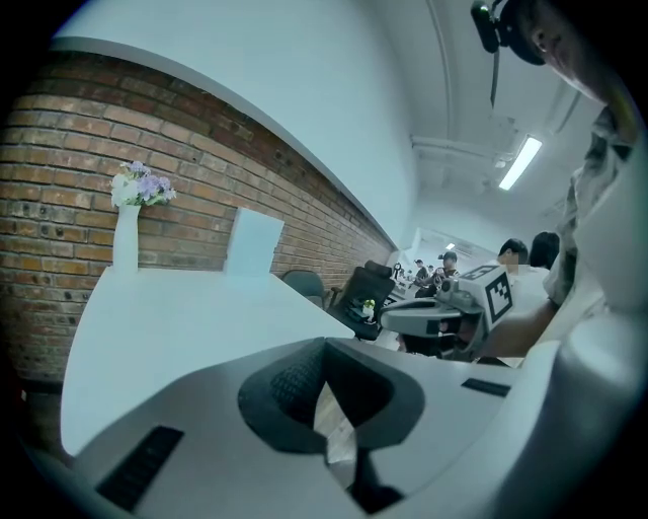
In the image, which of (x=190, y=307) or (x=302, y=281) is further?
(x=302, y=281)

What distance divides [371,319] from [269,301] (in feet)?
4.193

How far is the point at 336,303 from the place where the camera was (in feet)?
5.483

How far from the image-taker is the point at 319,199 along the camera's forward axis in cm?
103.8

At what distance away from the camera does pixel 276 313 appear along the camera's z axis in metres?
0.543

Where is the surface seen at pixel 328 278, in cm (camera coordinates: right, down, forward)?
(4.8, 17.2, 153.4)

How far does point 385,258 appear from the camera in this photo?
3.193m

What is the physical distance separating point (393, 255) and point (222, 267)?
3576mm

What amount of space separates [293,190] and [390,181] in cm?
131.1

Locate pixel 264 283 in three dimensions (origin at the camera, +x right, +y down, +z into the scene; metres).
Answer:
(-0.302, 0.113, 0.752)

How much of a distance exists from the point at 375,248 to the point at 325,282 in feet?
4.135

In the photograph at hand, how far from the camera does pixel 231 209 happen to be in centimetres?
61.9

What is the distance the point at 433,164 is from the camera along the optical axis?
7.727 feet

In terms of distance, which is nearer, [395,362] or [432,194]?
[395,362]

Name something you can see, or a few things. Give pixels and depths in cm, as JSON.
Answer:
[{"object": "panel", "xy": [250, 243], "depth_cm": 68.9}]

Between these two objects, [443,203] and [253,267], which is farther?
[443,203]

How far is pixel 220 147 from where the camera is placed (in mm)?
471

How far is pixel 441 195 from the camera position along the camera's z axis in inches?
115.71
